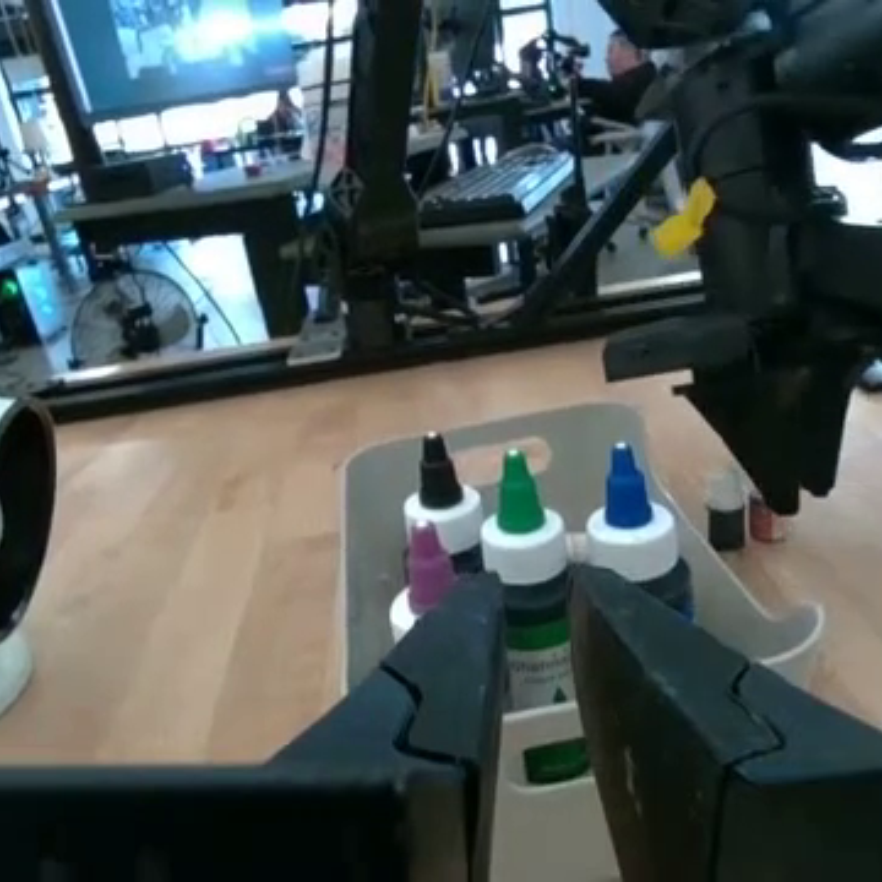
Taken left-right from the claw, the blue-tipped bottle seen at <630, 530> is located 4.4cm right.
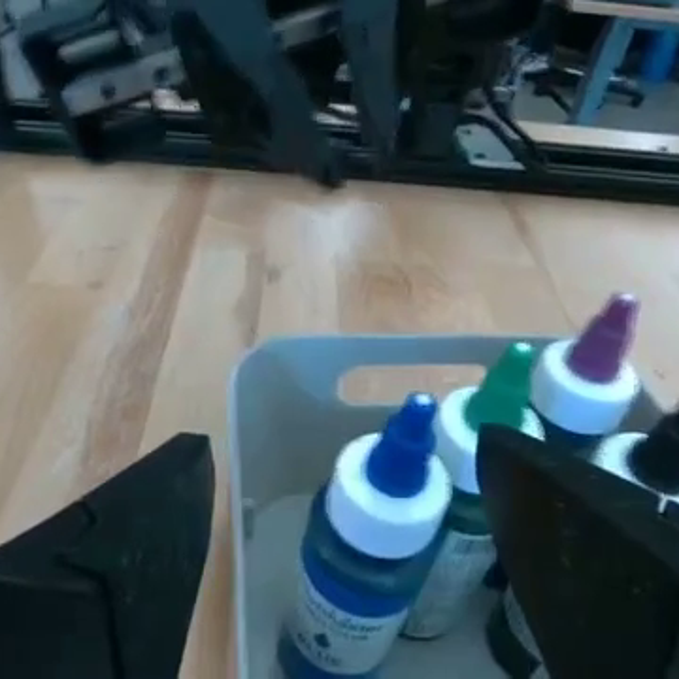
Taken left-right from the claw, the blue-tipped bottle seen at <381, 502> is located 1.0cm right.
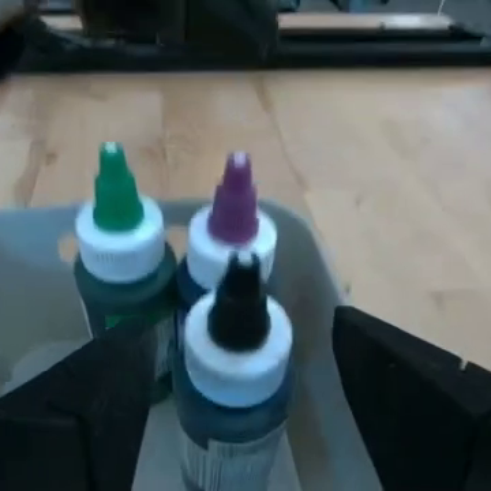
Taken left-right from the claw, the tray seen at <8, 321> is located 9.6cm left.
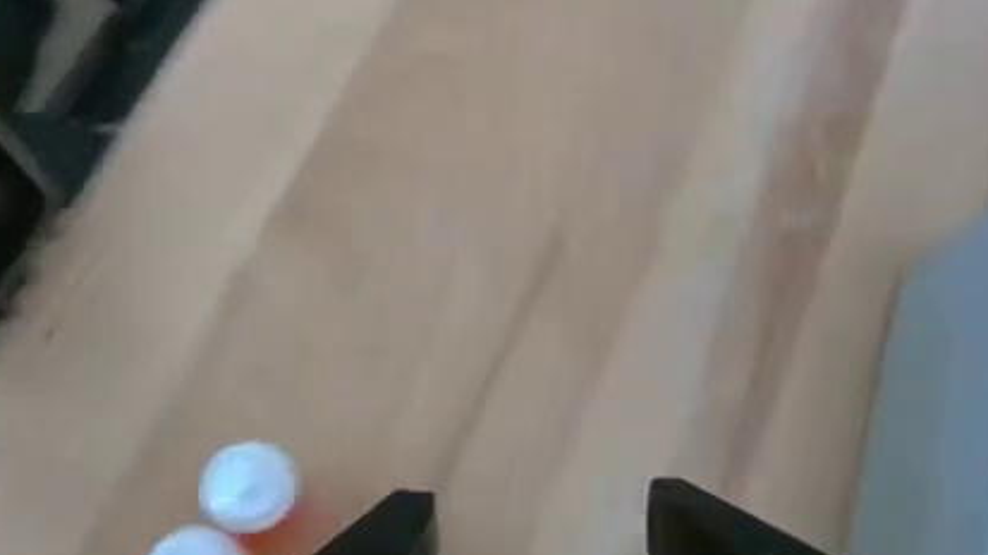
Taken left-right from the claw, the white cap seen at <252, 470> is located 5.0cm left.
